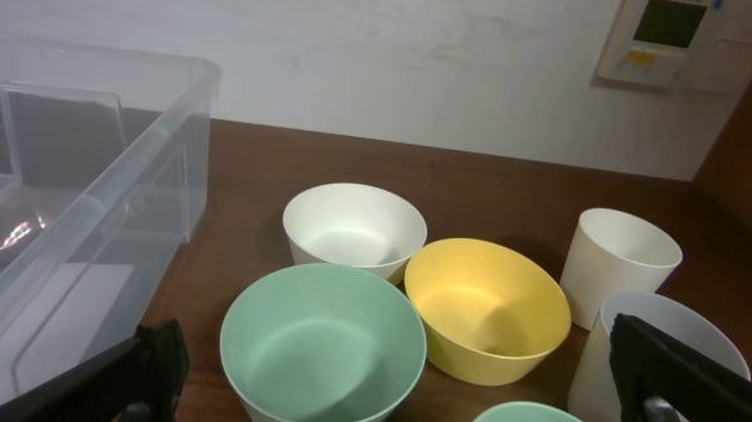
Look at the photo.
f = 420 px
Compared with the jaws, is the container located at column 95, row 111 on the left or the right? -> From what I can see, left.
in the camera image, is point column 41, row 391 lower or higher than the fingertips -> Point column 41, row 391 is lower in the camera image.
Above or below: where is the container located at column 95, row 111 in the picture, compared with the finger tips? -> In the picture, the container located at column 95, row 111 is above the finger tips.
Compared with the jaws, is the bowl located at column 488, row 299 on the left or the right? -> From what I can see, right.
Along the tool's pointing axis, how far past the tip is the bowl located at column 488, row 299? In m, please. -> 0.210 meters along the approach axis.
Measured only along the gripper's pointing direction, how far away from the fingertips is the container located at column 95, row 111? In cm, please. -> Around 29.7 centimeters forward.
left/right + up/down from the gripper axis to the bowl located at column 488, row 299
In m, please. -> Move 0.083 meters right and 0.160 meters down.
